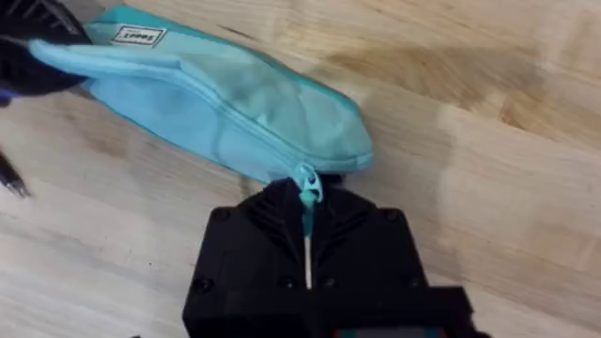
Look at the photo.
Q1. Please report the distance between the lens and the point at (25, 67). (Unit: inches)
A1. Close to 8 in.

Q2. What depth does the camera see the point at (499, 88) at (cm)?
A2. It's 26 cm away.

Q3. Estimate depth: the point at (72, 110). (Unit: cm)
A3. 30 cm.

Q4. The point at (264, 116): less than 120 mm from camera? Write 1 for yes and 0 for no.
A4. 0

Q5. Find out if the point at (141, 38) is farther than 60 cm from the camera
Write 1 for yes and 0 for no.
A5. 0

